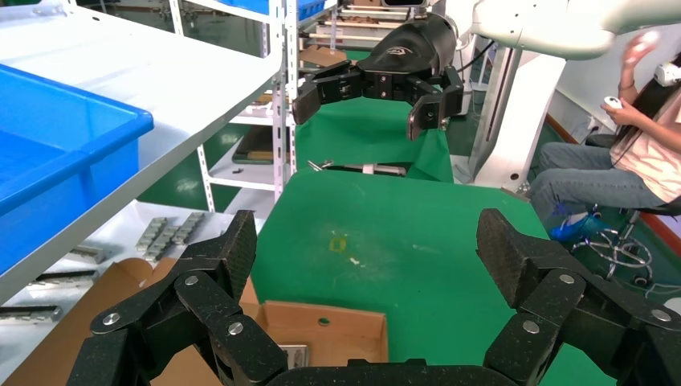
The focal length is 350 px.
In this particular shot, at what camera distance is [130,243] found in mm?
806

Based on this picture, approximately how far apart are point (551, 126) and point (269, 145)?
3.080 metres

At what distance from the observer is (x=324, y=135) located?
1398 mm

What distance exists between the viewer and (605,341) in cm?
9.7

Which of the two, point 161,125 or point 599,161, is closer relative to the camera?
point 161,125

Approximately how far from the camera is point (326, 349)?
0.496m

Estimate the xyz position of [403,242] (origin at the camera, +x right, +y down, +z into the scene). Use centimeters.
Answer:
(12.4, 9.0, 70.1)

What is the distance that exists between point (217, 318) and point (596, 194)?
186.4 cm

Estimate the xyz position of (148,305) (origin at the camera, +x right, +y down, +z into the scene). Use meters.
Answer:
(-0.055, 0.030, 0.098)

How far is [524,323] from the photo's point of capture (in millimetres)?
86

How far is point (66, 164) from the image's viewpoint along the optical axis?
0.850 feet

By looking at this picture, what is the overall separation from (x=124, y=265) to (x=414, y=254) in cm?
48.3

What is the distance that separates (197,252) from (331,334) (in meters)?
0.435

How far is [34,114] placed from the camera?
1.156 feet

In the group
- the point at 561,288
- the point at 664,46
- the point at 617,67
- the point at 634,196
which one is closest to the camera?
the point at 561,288

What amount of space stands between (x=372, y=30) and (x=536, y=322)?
324.2 centimetres

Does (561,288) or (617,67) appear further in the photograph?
(617,67)

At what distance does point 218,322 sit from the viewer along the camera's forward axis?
89 mm

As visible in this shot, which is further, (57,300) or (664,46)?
(664,46)

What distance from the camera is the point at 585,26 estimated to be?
0.511 meters

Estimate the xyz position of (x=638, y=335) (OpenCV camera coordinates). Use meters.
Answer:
(0.077, 0.036, 0.090)

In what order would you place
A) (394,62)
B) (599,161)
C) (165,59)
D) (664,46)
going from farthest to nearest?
(664,46) → (599,161) → (165,59) → (394,62)

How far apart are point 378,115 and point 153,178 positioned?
1067mm
